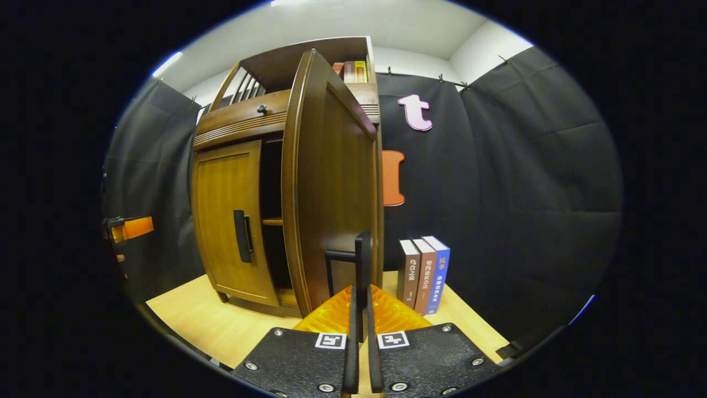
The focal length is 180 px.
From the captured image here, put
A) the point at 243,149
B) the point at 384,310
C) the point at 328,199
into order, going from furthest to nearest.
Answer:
the point at 243,149
the point at 328,199
the point at 384,310

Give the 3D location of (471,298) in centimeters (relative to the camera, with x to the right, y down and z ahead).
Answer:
(74.1, 68.9, 78.7)

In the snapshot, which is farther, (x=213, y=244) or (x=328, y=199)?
(x=213, y=244)

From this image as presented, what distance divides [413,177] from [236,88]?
1039 millimetres

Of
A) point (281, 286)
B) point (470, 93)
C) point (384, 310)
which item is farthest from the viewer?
point (470, 93)

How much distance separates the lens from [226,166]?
0.39 m

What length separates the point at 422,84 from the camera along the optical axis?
880 millimetres

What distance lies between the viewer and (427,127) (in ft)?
2.88

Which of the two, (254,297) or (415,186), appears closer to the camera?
(254,297)

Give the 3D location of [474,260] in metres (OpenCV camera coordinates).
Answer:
(0.729, 0.394, 0.853)

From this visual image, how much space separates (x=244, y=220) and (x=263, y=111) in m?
0.31

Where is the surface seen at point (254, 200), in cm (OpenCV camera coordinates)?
(-24.9, -0.8, 39.2)

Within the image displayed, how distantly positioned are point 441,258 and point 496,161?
29.78 inches

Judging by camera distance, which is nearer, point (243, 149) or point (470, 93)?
point (243, 149)

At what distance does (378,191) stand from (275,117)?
0.32m

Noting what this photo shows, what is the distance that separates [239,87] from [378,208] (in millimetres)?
859

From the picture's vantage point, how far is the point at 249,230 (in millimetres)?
393

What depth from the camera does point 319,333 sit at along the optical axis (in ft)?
0.21

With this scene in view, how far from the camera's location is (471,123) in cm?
86.4

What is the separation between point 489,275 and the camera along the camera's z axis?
27.88 inches

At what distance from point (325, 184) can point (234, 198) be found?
0.37m

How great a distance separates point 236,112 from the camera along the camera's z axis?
0.36m

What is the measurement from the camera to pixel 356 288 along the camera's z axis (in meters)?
0.13
